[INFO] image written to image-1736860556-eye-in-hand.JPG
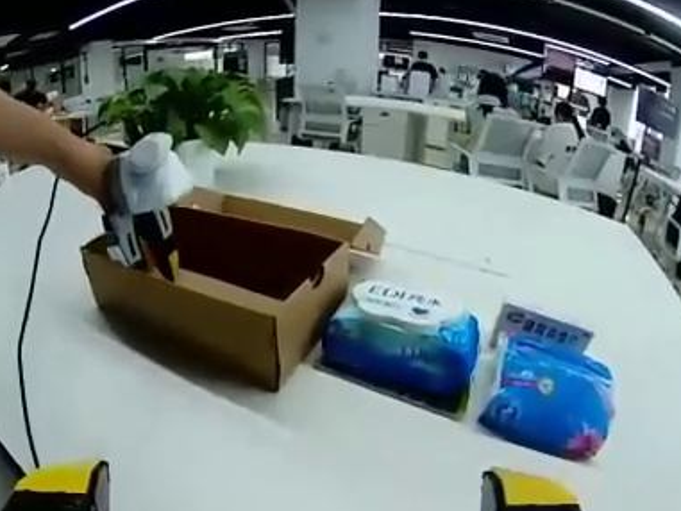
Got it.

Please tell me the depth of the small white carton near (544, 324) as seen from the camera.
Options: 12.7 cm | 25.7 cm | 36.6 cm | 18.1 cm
36.6 cm
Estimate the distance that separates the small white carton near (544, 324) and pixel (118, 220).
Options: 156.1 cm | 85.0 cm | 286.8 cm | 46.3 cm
46.3 cm
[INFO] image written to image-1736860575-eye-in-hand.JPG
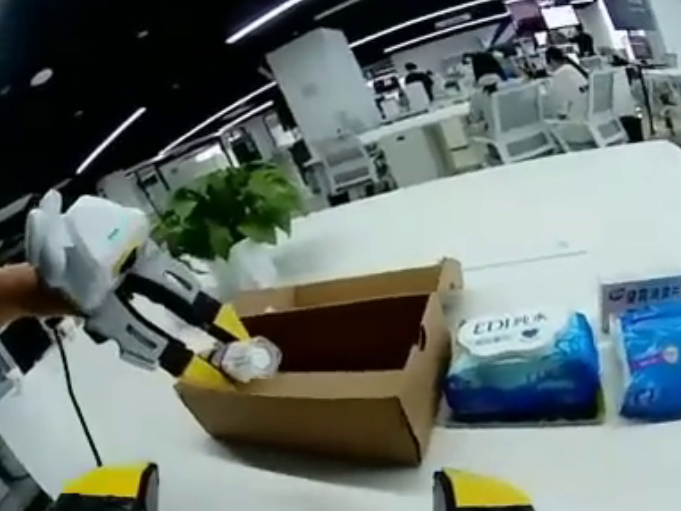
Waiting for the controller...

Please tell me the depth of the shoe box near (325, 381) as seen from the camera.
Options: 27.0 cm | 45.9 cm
45.9 cm
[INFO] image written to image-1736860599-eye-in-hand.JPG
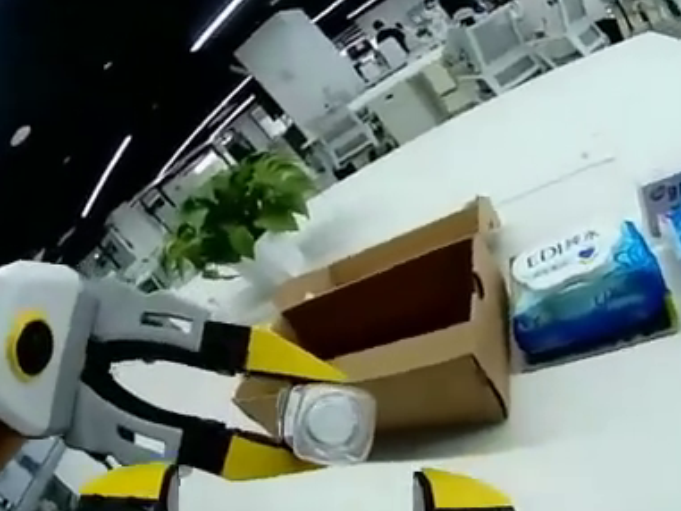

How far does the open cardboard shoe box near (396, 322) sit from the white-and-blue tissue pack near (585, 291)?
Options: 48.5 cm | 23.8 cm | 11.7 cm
23.8 cm
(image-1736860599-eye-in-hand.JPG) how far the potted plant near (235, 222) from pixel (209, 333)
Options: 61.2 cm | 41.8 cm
61.2 cm
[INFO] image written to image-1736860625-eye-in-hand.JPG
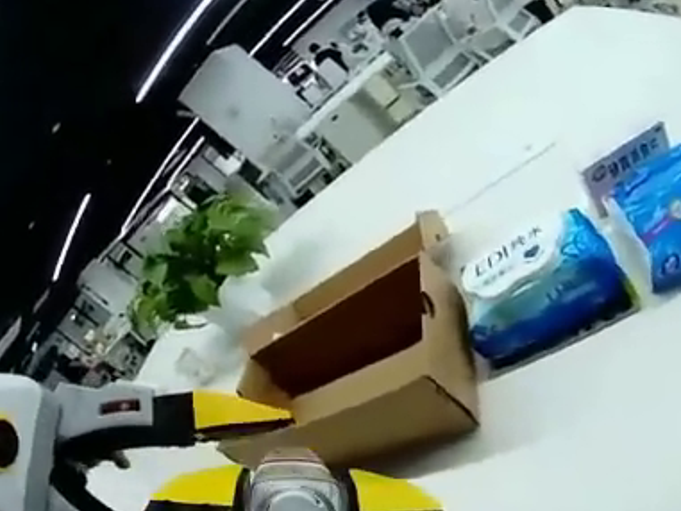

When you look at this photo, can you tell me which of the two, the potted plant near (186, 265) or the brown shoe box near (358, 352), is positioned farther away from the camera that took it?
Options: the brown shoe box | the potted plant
the potted plant
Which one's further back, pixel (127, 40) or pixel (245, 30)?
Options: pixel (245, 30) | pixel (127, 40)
pixel (245, 30)
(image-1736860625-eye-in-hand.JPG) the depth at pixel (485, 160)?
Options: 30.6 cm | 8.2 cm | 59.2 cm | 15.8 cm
59.2 cm
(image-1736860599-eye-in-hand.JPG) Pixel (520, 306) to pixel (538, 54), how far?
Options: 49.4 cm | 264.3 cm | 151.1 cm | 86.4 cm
264.3 cm
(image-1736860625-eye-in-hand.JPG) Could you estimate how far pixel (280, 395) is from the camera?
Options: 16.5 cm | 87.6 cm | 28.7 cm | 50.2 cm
50.2 cm
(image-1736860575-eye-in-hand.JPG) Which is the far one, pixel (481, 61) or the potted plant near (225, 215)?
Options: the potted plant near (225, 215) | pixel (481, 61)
pixel (481, 61)
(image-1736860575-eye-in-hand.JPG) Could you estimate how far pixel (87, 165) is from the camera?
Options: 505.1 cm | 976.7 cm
505.1 cm
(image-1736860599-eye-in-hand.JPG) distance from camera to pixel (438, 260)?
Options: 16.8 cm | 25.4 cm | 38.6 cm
38.6 cm
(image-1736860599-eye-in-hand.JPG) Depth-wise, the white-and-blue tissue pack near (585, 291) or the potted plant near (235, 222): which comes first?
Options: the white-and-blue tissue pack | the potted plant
the white-and-blue tissue pack
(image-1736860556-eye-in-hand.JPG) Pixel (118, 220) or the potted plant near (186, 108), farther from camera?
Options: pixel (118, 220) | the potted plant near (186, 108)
the potted plant near (186, 108)
